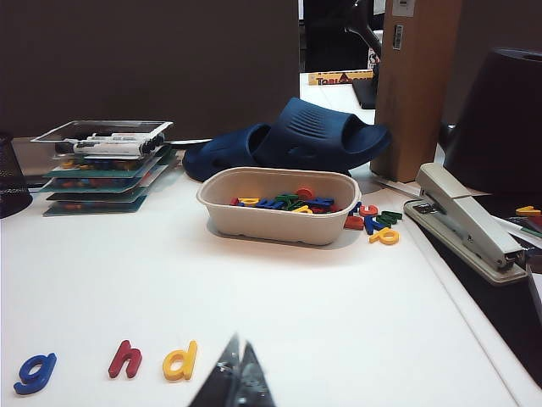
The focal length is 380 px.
how long is the thing, the stapler at pixel 446,209
A rough figure will do. ~15 cm
How wide do my fingers need to spread to hold the stapler at pixel 446,209? A rough figure will do. ~5 cm
